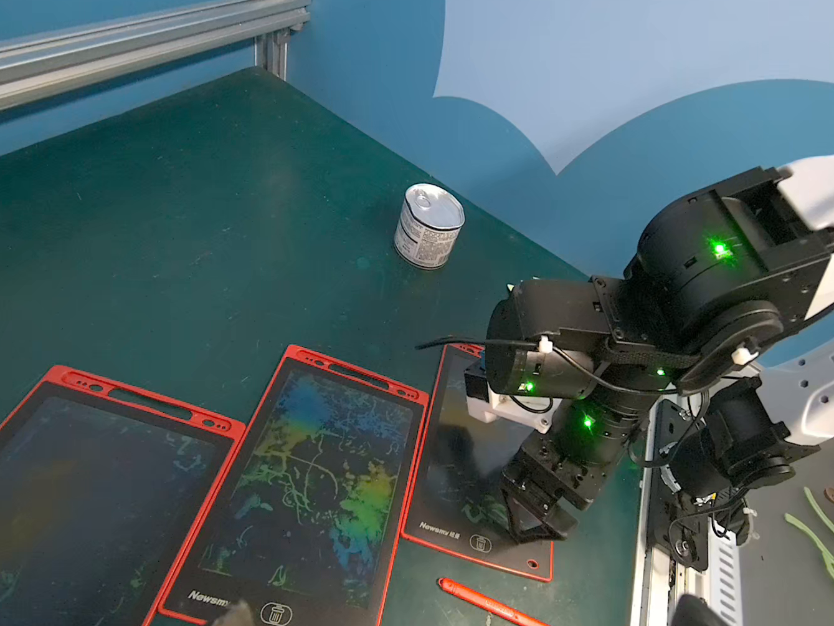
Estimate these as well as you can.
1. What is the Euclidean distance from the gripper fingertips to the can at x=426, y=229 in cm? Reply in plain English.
I'd put it at 43.1 centimeters.
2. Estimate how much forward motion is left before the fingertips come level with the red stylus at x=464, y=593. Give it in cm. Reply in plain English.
Around 16.3 centimeters forward.
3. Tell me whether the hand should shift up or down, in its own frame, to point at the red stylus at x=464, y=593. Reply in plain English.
You'd move down.
